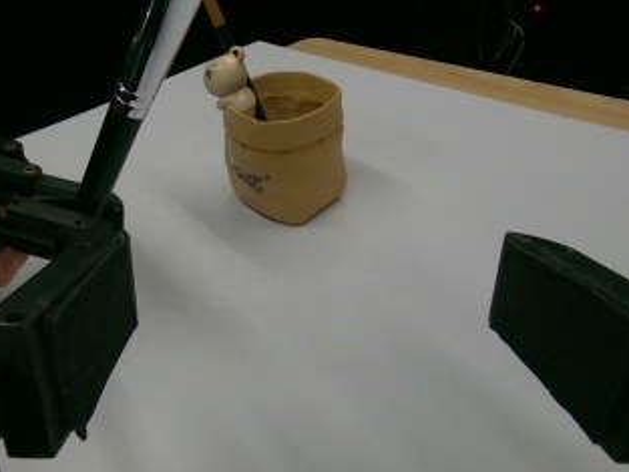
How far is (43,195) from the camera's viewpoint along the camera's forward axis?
177 millimetres

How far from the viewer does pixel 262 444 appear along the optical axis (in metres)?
0.185

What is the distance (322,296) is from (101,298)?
0.579 feet

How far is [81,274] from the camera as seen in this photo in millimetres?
71

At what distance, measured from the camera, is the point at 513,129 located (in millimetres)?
363

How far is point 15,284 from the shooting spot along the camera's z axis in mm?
266

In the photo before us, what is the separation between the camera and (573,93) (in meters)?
0.442

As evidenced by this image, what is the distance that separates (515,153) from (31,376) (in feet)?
1.133

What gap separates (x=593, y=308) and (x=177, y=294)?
220 millimetres

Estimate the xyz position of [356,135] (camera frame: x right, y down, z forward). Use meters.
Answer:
(0.035, -0.086, 0.378)

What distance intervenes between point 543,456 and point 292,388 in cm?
10.3

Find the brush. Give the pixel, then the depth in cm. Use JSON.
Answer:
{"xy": [141, 87], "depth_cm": 13.3}

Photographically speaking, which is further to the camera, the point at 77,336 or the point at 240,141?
the point at 240,141

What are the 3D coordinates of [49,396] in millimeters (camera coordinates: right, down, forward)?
(-40, 24, 62)

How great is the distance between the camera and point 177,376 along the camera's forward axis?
0.212 meters

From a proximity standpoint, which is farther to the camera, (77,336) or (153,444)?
(153,444)

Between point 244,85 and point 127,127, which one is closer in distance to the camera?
point 127,127

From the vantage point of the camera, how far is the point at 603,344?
7.4 centimetres

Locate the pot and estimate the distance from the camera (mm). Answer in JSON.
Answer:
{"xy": [286, 163], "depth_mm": 262}
